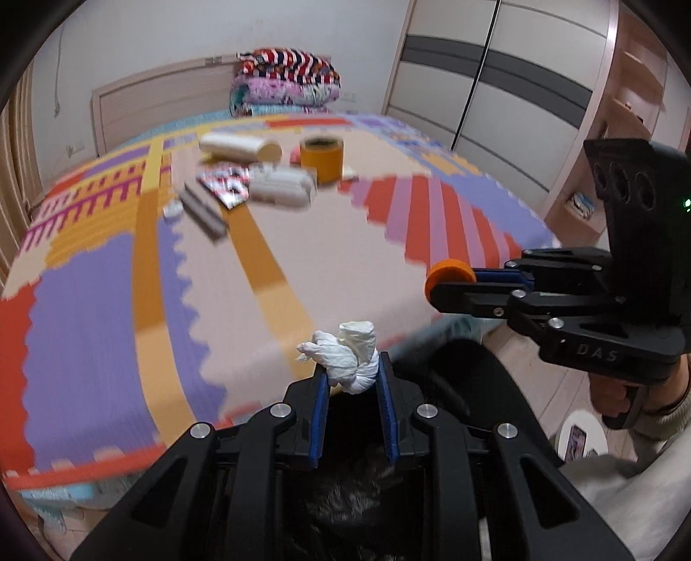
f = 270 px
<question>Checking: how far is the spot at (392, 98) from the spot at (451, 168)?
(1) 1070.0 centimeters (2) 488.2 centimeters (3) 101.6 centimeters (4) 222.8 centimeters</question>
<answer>4</answer>
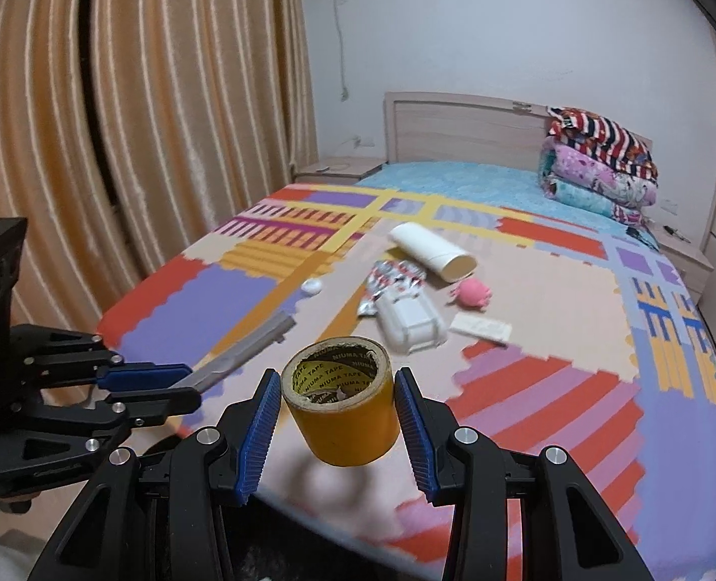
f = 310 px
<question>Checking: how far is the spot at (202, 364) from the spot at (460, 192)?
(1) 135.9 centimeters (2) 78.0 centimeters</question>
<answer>1</answer>
